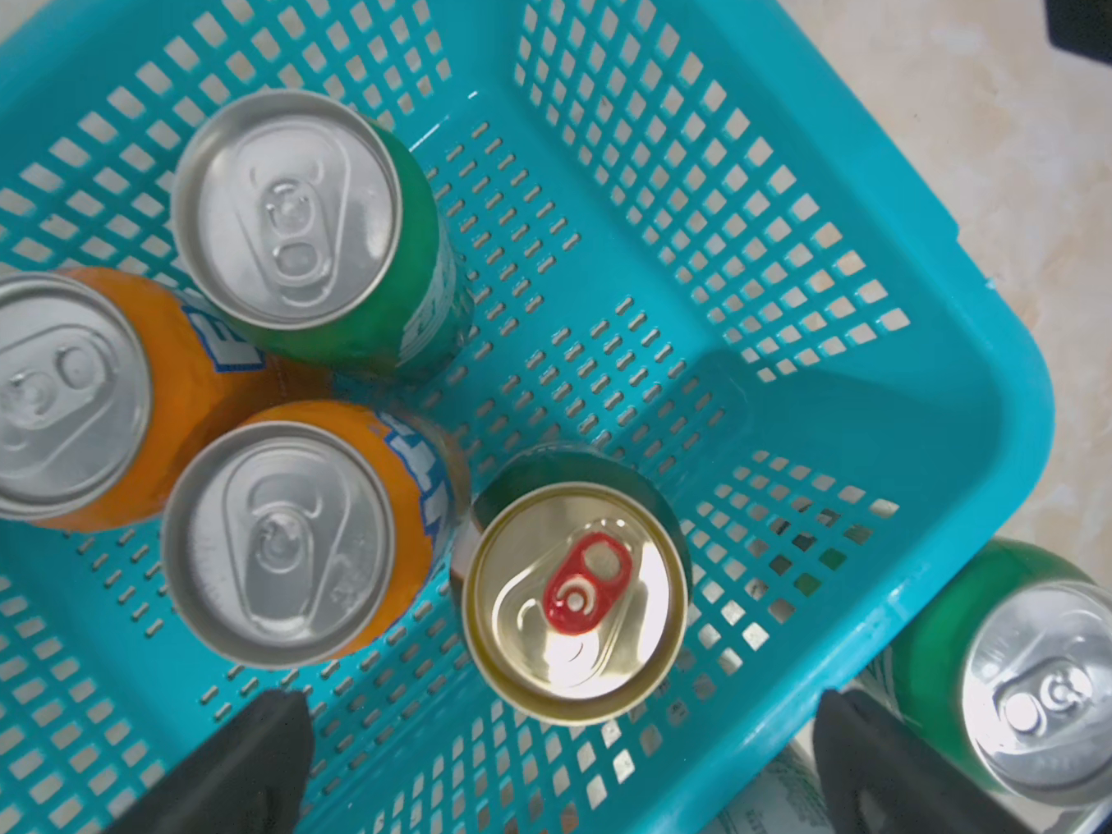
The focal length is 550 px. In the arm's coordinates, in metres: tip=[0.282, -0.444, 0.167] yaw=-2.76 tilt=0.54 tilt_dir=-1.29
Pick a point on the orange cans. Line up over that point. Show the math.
Orange cans: pixel (282, 546)
Going straight down, the gripper lands at: (538, 633)
Offset right in the image ≈ -0.059 m
Offset up in the image ≈ 0.019 m
Image right, in the arm's axes = (cos(yaw), sin(yaw)) = (cos(-2.76), sin(-2.76)) = (-0.928, -0.372)
Image up, in the arm's axes = (-sin(yaw), cos(yaw)) = (0.372, -0.928)
Move = offset right * image right + offset up * image up = -0.059 * (-0.928, -0.372) + 0.019 * (0.372, -0.928) = (0.062, 0.004) m
New position = tip + move = (0.282, -0.444) + (0.062, 0.004) = (0.344, -0.440) m
Distance to move = sqrt(0.062^2 + 0.004^2) = 0.062 m
Lined up to begin with (within 0.02 m)? 0.062 >= 0.02, so no
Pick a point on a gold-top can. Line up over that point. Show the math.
Gold-top can: pixel (577, 599)
Going straight down, the gripper lands at: (538, 633)
Offset right in the image ≈ 0.009 m
Offset up in the image ≈ 0.007 m
Image right, in the arm's axes = (cos(yaw), sin(yaw)) = (cos(-2.76), sin(-2.76)) = (-0.928, -0.372)
Image up, in the arm's axes = (-sin(yaw), cos(yaw)) = (0.372, -0.928)
Move = offset right * image right + offset up * image up = 0.009 * (-0.928, -0.372) + 0.007 * (0.372, -0.928) = (-0.006, -0.010) m
New position = tip + move = (0.282, -0.444) + (-0.006, -0.010) = (0.276, -0.454) m
Distance to move = sqrt((-0.006)^2 + (-0.010)^2) = 0.012 m
Lined up to begin with (within 0.02 m)? 0.012 < 0.02, so yes
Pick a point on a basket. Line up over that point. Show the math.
Basket: pixel (976, 382)
Going straight down, the gripper lands at: (538, 633)
Offset right in the image ≈ 0.119 m
Offset up in the image ≈ 0.056 m
Image right, in the arm's axes = (cos(yaw), sin(yaw)) = (cos(-2.76), sin(-2.76)) = (-0.928, -0.372)
Image up, in the arm's axes = (-sin(yaw), cos(yaw)) = (0.372, -0.928)
Move = offset right * image right + offset up * image up = 0.119 * (-0.928, -0.372) + 0.056 * (0.372, -0.928) = (-0.090, -0.096) m
New position = tip + move = (0.282, -0.444) + (-0.090, -0.096) = (0.192, -0.540) m
Distance to move = sqrt((-0.090)^2 + (-0.096)^2) = 0.132 m
Lined up to begin with (within 0.02 m)? 0.132 >= 0.02, so no
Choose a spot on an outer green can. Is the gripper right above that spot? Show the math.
Outer green can: pixel (1062, 694)
Going straight down, the gripper lands at: (538, 633)
Offset right in the image ≈ 0.133 m
Offset up in the image ≈ -0.019 m
Image right, in the arm's axes = (cos(yaw), sin(yaw)) = (cos(-2.76), sin(-2.76)) = (-0.928, -0.372)
Image up, in the arm's axes = (-sin(yaw), cos(yaw)) = (0.372, -0.928)
Move = offset right * image right + offset up * image up = 0.133 * (-0.928, -0.372) + (-0.019) * (0.372, -0.928) = (-0.130, -0.032) m
New position = tip + move = (0.282, -0.444) + (-0.130, -0.032) = (0.152, -0.476) m
Distance to move = sqrt((-0.130)^2 + (-0.032)^2) = 0.134 m
Lined up (within 0.02 m)? 0.134 >= 0.02, so no
